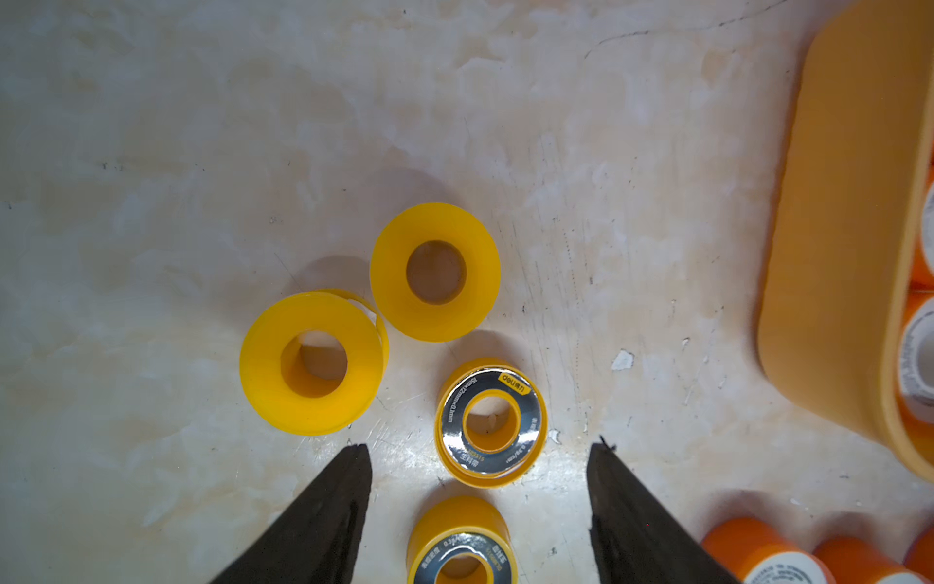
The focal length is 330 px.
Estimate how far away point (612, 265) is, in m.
0.179
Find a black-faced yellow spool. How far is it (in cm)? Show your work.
Location: (462, 534)
Edges: (409, 540), (509, 540)
Apparent size = 509 − 409 = 100 px
True size ≈ 4.9 cm
Distance from the camera = focal length × true size / apparent size = 330 × 4.9 / 100 = 16.2 cm
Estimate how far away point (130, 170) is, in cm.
14.7
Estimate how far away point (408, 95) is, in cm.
16.2
